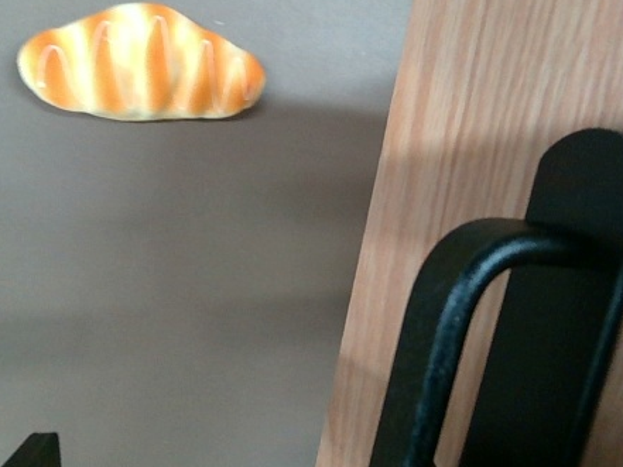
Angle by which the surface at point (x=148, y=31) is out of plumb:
71 deg
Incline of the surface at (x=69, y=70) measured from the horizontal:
18 deg
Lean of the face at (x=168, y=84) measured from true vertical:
71 deg
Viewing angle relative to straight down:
25 deg
